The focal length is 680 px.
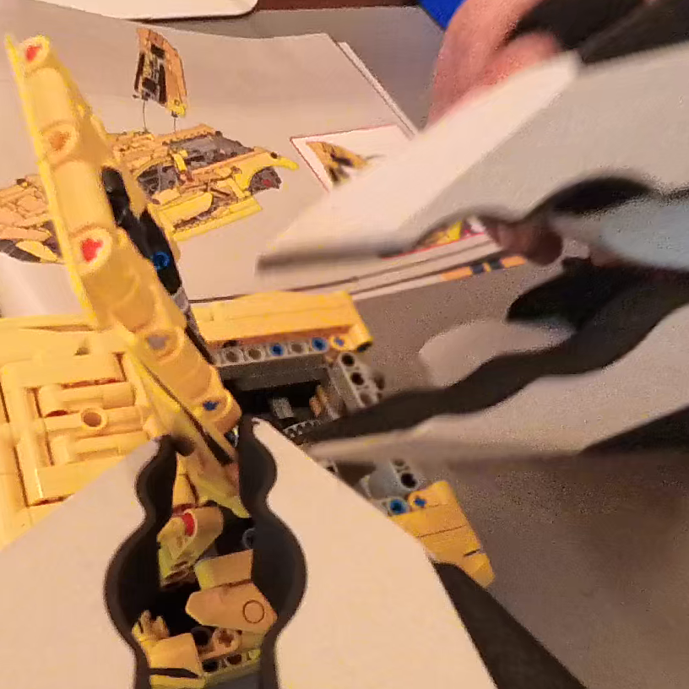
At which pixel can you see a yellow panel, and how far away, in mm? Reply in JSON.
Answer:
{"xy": [99, 248], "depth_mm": 98}

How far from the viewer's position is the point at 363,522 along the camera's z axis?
10.2 cm

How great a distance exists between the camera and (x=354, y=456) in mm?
155

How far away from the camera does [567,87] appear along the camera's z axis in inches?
5.73

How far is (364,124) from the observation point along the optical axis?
426 mm

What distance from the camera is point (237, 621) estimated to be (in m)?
0.163

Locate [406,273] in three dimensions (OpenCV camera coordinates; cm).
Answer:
(2.6, -2.8, 35.4)

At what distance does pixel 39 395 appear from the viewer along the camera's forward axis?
0.162 metres

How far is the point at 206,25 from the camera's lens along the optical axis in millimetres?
440

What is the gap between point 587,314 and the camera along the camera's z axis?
19.1cm

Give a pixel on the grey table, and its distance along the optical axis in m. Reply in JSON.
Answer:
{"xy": [634, 608], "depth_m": 0.271}

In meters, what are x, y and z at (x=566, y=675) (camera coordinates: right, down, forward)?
(0.026, 0.039, 0.078)
